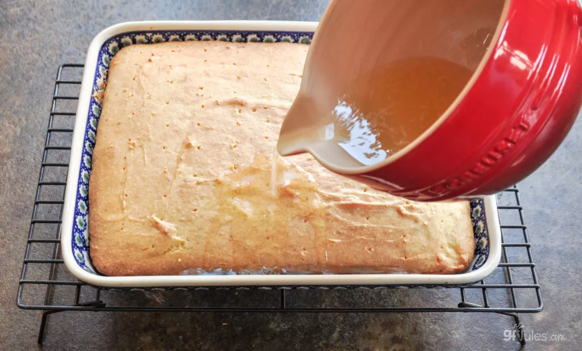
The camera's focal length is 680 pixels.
3D dist the ceramic baking dish at (86, 147) to the black wire cooling rack at (82, 296) - 145 millimetres
camera depth of the golden baked cake at (225, 172) - 543 millimetres
length of the ceramic baking dish at (86, 147) - 348 millimetres
the black wire cooling rack at (82, 296) overall length - 461 millimetres
the golden baked cake at (225, 172) longest visible dimension - 310 millimetres
the ceramic baking dish at (86, 147) distance from lens - 555 millimetres
